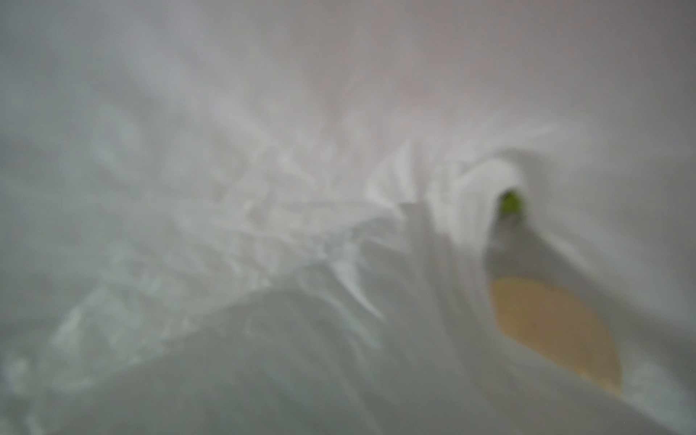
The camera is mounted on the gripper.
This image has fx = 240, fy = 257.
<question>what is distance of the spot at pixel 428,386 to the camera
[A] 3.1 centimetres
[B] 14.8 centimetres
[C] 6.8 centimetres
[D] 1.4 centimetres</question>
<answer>[C] 6.8 centimetres</answer>
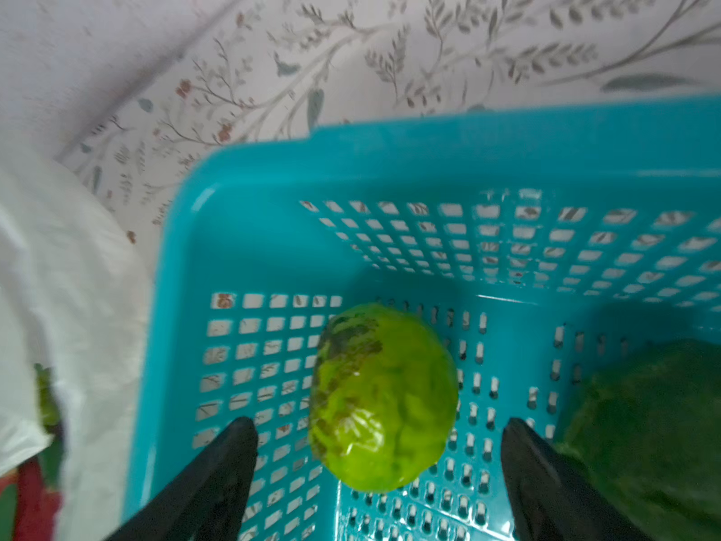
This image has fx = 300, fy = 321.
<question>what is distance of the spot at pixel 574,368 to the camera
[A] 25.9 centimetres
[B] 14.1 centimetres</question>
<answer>[B] 14.1 centimetres</answer>
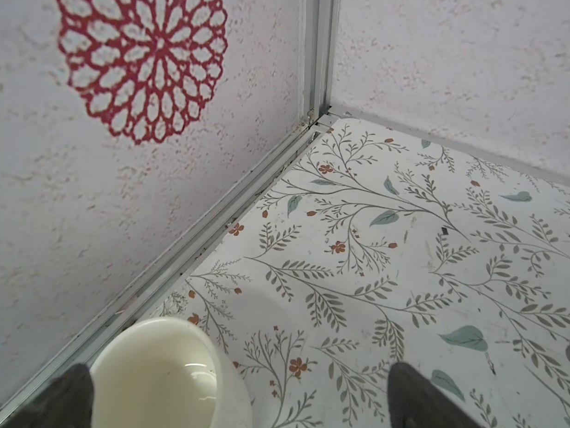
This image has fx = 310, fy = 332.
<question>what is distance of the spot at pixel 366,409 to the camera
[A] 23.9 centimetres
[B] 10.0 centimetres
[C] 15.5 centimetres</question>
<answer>[A] 23.9 centimetres</answer>
